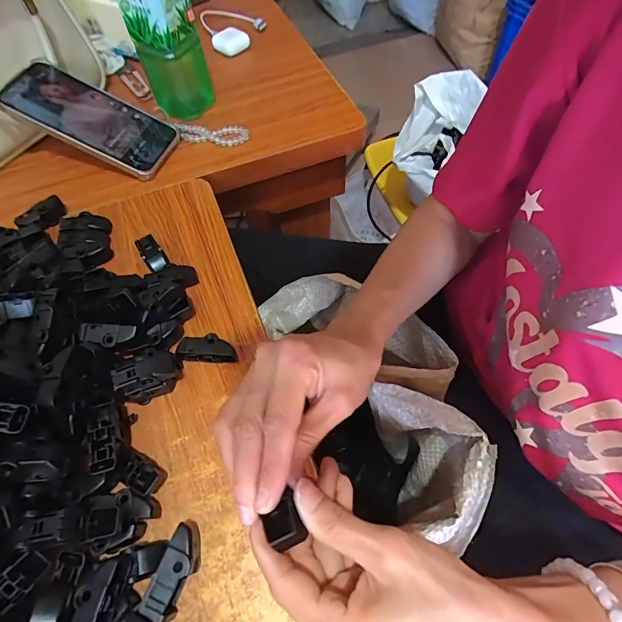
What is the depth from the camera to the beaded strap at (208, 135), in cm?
46.9
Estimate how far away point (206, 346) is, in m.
0.312
